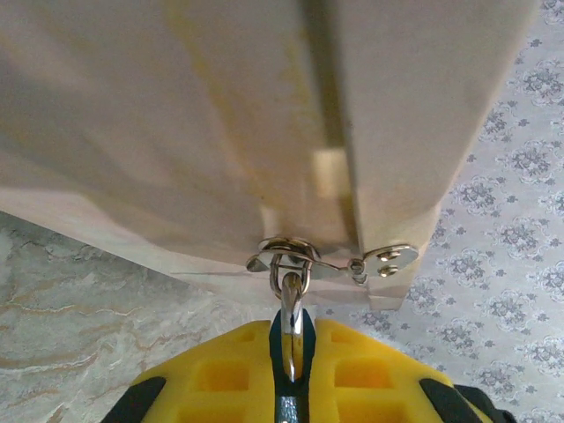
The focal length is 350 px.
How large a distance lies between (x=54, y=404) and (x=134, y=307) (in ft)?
0.151

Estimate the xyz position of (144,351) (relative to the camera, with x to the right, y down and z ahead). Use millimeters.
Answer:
(-68, 70, 173)

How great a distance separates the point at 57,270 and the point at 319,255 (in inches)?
3.73

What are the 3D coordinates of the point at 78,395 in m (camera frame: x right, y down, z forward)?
(-0.081, 0.074, 0.138)

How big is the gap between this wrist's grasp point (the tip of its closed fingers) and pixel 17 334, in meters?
0.090

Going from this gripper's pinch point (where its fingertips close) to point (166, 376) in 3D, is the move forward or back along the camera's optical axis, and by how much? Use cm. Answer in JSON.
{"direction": "back", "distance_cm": 2.9}

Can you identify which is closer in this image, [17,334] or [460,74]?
[460,74]

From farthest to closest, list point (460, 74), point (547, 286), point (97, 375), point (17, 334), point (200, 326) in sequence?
point (547, 286)
point (200, 326)
point (97, 375)
point (17, 334)
point (460, 74)

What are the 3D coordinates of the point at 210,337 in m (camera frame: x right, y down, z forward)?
(-0.048, 0.087, 0.238)

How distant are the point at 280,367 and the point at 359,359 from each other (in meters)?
0.017

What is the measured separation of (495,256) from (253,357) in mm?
568

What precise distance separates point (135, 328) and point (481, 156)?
54.4cm

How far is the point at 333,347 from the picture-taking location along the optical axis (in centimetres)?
7.5

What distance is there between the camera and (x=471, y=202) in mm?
534

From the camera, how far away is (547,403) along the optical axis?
20.21 inches

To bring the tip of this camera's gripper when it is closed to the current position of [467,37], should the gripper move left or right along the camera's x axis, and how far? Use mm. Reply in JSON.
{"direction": "right", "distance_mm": 20}

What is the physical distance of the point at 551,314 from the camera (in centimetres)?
51.4

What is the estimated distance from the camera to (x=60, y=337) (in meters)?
0.126

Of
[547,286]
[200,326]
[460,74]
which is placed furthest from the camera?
[547,286]

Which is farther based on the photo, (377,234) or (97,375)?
(97,375)

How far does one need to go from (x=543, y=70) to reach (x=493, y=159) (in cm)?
14.1

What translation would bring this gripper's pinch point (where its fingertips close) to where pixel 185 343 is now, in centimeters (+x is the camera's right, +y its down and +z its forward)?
(-5.9, 4.5, 11.6)

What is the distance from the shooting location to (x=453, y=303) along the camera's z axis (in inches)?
21.46

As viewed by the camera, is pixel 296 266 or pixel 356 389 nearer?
pixel 356 389

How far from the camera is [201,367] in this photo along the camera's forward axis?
0.231 feet

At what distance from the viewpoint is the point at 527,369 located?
1.702ft

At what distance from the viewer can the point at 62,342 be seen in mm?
127
